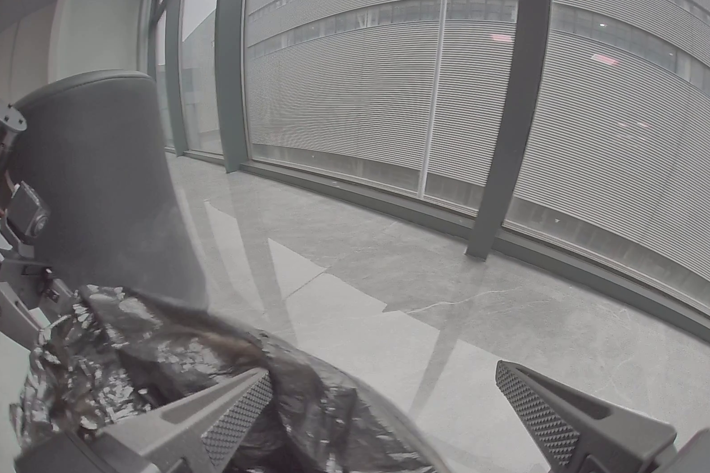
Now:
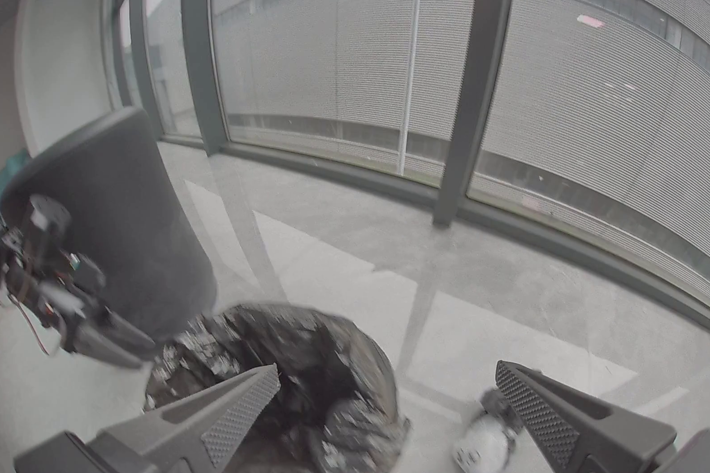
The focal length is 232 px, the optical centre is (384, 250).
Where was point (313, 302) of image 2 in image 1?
[324, 334]
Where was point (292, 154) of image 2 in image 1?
[313, 176]
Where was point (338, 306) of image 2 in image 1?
[354, 345]
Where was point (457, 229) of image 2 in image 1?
[493, 262]
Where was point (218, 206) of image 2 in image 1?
[229, 219]
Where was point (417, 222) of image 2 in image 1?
[448, 253]
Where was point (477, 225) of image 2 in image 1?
[515, 259]
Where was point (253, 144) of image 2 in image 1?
[274, 164]
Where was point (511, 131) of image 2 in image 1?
[554, 154]
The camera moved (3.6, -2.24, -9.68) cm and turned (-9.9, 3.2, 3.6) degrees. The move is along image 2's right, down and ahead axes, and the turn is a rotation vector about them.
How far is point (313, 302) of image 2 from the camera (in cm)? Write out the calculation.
In image 1: (324, 334)
Lens distortion: small
Without the rotation = (324, 334) rotated by (9.9, -3.2, -3.6) degrees = (317, 296)
Disparity in y = 296 - 302 = -6 px, too small to triangulate
Estimated depth ~ 49.4 cm
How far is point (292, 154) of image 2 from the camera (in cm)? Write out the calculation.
In image 1: (313, 176)
Lens distortion: too large to triangulate
Estimated depth ~ 98.4 cm
